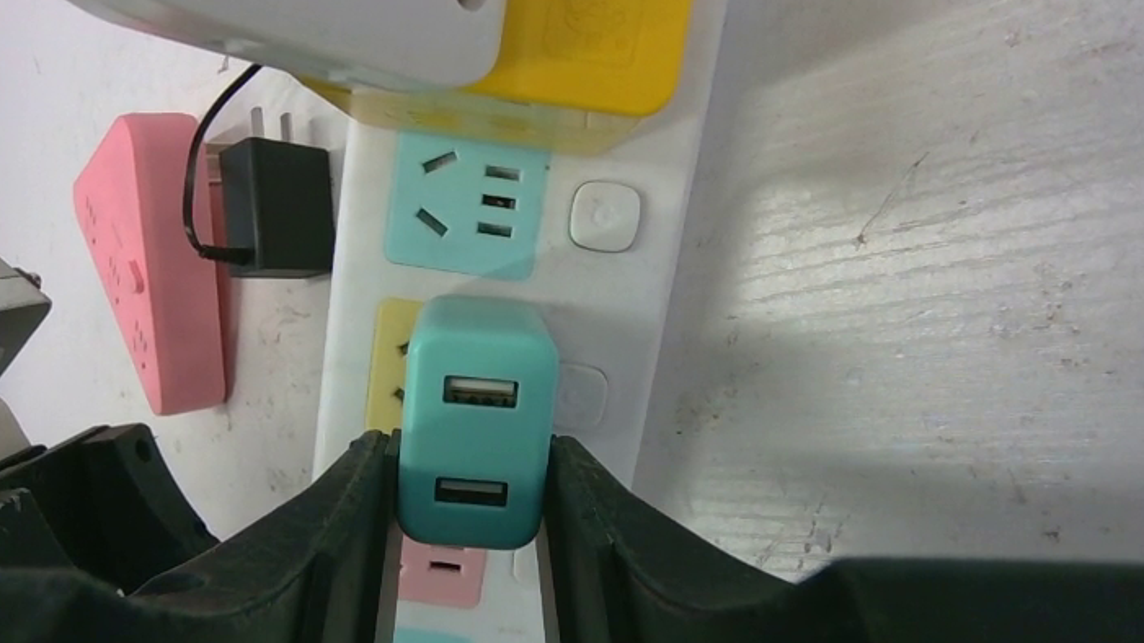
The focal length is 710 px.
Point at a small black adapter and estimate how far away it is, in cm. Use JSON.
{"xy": [273, 172], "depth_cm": 25.8}
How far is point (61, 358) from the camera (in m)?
0.51
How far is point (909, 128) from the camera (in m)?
0.15
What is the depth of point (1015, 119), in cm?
13.4
